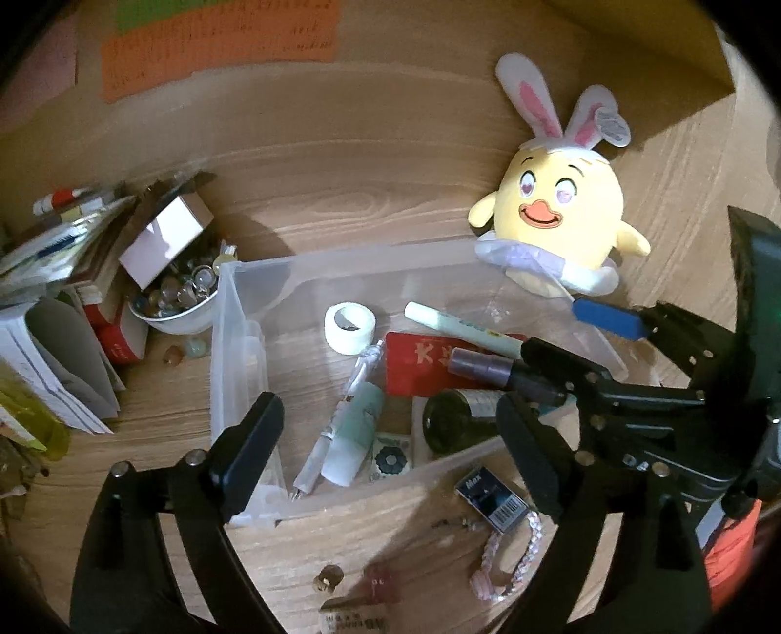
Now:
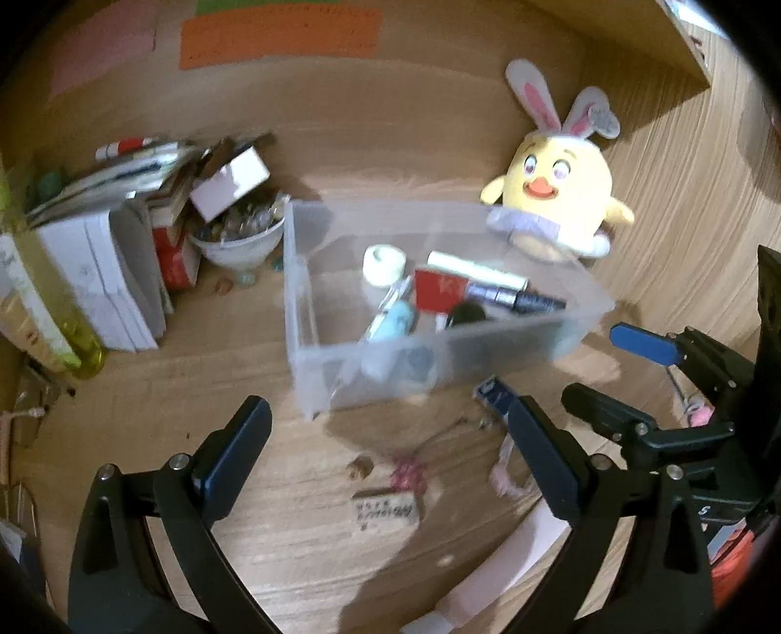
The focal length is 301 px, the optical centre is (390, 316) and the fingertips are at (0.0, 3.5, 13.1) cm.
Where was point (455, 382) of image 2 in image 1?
[434, 477]
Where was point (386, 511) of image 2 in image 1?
[357, 623]
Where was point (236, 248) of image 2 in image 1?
[177, 320]
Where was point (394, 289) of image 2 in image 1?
[361, 363]
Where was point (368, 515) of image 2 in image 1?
[338, 626]
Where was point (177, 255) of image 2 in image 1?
[116, 330]
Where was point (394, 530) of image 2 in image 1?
out of view
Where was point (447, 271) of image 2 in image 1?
[427, 332]
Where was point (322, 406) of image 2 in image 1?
[284, 513]
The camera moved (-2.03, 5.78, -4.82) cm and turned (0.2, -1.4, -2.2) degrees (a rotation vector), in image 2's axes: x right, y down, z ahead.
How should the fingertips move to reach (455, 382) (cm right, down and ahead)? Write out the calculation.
Same point in image 1: (434, 477)
Lens distortion: too large to triangulate
Depth by eye ≈ 22.0 cm
Right of the camera ≈ 4.9 cm
Down from the camera ≈ 5.0 cm
Offset = (right, down, depth) - fingertips = (4.9, 5.0, 22.0) - (0.0, 3.5, 13.1) = (4.9, 1.5, 8.9) cm
Between the fingers? no
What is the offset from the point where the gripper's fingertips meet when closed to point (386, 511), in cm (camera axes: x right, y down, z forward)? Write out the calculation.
Same point in image 1: (357, 623)
Lens distortion: too large to triangulate
Depth by eye ≈ 14.6 cm
Right of the camera ≈ -0.2 cm
Down from the camera ≈ 11.2 cm
Offset = (right, down, depth) - fingertips = (-0.2, 11.2, 14.6) - (0.0, 3.5, 13.1) = (-0.2, 7.7, 1.5) cm
Between the fingers? no
